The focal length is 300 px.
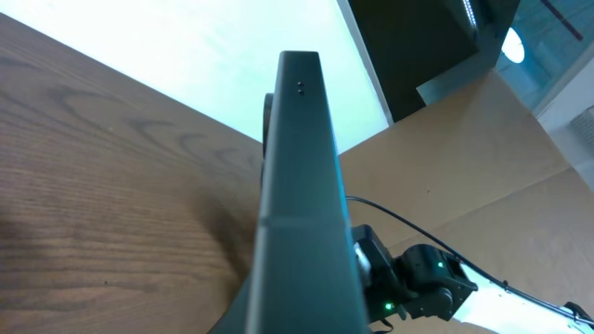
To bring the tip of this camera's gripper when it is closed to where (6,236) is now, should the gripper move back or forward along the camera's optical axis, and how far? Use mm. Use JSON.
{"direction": "forward", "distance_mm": 161}

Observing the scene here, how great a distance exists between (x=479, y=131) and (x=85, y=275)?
1.132 metres

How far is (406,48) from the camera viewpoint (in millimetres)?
933

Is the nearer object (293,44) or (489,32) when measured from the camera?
(293,44)

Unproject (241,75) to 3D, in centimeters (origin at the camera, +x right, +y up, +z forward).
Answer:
(-11.9, 18.9, 62.0)

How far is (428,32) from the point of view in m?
0.911

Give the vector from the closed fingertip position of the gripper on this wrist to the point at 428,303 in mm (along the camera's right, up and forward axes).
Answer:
(152, -126, 255)

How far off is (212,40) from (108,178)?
0.927ft

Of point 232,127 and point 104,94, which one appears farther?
point 232,127

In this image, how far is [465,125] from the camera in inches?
41.50

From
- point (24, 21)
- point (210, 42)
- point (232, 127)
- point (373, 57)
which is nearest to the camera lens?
point (24, 21)

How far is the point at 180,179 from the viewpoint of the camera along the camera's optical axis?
0.497 m

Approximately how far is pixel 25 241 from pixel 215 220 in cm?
28.1

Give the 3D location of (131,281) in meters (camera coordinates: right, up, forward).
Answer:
(-0.188, -0.128, 0.334)

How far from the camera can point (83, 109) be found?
0.390m

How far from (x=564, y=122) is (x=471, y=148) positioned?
7.694ft

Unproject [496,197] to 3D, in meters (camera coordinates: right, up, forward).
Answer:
(0.639, -0.097, 0.973)

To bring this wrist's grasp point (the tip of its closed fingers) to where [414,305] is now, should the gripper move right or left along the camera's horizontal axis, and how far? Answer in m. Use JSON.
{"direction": "right", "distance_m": 0.138}

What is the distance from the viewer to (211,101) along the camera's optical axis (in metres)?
0.654

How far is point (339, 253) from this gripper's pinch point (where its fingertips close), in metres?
0.042

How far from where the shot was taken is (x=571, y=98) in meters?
2.125

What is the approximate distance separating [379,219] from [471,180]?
0.339 metres

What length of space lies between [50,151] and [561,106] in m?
2.921

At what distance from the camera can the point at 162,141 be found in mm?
504

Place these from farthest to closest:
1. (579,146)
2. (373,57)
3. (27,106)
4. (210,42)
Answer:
(579,146) > (373,57) > (210,42) > (27,106)

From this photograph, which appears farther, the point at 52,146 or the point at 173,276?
the point at 173,276

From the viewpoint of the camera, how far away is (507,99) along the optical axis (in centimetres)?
101.2
